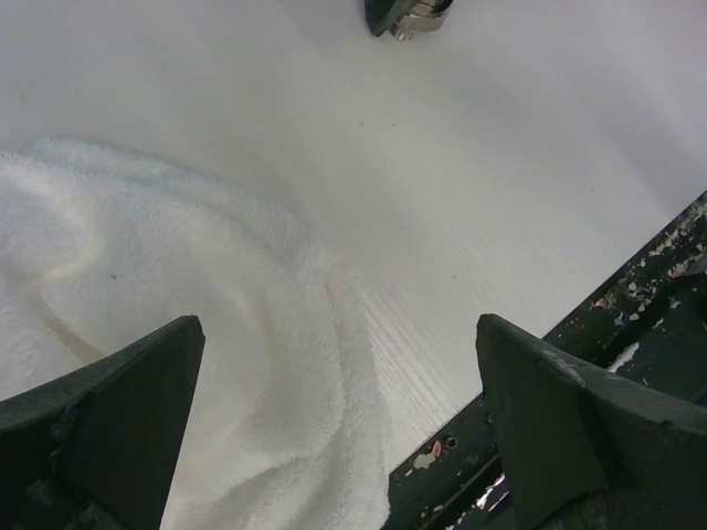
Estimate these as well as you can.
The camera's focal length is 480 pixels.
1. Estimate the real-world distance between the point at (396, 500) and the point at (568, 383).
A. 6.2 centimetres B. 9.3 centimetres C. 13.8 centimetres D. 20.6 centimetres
D
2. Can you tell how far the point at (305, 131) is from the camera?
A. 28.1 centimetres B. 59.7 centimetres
A
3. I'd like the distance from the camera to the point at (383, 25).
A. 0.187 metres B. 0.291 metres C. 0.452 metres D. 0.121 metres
B
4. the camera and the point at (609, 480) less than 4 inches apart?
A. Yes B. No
A
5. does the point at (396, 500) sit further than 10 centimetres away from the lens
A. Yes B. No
A
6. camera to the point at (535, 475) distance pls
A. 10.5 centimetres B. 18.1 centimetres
A
